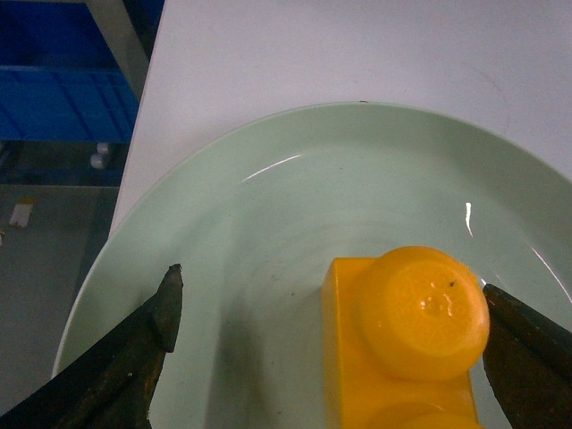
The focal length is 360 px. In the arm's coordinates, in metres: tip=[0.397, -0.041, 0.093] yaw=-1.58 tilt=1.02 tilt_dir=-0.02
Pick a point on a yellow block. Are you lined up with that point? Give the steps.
Yellow block: at (406, 312)
Spot straight below the gripper: (325, 302)
Offset right in the image ~ 0.011 m
Offset up in the image ~ -0.011 m
Image right, in the arm's axes = (cos(yaw), sin(yaw)) = (cos(-1.58), sin(-1.58)) = (-0.009, -1.000)
Image up, in the arm's axes = (-sin(yaw), cos(yaw)) = (1.000, -0.009)
Move = offset right * image right + offset up * image up = 0.011 * (-0.009, -1.000) + (-0.011) * (1.000, -0.009) = (-0.011, -0.011) m
Target = tip + move = (0.397, -0.041) + (-0.011, -0.011) = (0.386, -0.052) m
Length of the move = sqrt((-0.011)**2 + (-0.011)**2) = 0.016 m
Lined up (within 0.02 m)? 0.016 < 0.02, so yes
